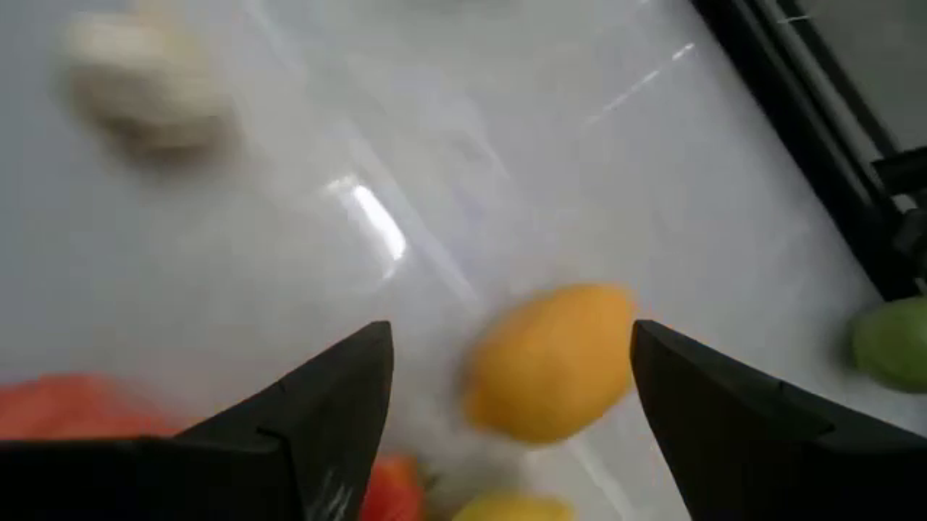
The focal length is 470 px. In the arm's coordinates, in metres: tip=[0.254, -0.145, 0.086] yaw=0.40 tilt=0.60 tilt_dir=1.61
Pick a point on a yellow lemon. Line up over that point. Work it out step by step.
Yellow lemon: pixel (548, 375)
Where the gripper would land: (438, 348)
Offset right in the picture ≈ 0.031 m
Offset up in the picture ≈ -0.010 m
Picture right, in the arm's axes = (cos(yaw), sin(yaw)) = (cos(0.40), sin(0.40)) = (0.921, 0.389)
Picture up, in the arm's axes = (-sin(yaw), cos(yaw)) = (-0.389, 0.921)
Move = offset right × picture right + offset up × picture up = 0.031 × (0.921, 0.389) + (-0.010) × (-0.389, 0.921) = (0.032, 0.003) m
Goal = tip + move = (0.254, -0.145) + (0.032, 0.003) = (0.286, -0.142) m
Distance to move = √(0.032² + 0.003²) = 0.032 m
Lined up to begin with (within 0.02 m)? 0.032 ≥ 0.02, so no
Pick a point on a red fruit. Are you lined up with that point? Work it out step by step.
Red fruit: pixel (394, 498)
Where the gripper would land: (438, 348)
Offset right in the picture ≈ -0.019 m
Offset up in the picture ≈ -0.054 m
Picture right, in the arm's axes = (cos(yaw), sin(yaw)) = (cos(0.40), sin(0.40)) = (0.921, 0.389)
Picture up, in the arm's axes = (-sin(yaw), cos(yaw)) = (-0.389, 0.921)
Move = offset right × picture right + offset up × picture up = -0.019 × (0.921, 0.389) + (-0.054) × (-0.389, 0.921) = (0.004, -0.057) m
Goal = tip + move = (0.254, -0.145) + (0.004, -0.057) = (0.258, -0.202) m
Distance to move = √(0.004² + (-0.057)²) = 0.057 m
Lined up (within 0.02 m)? 0.057 ≥ 0.02, so no
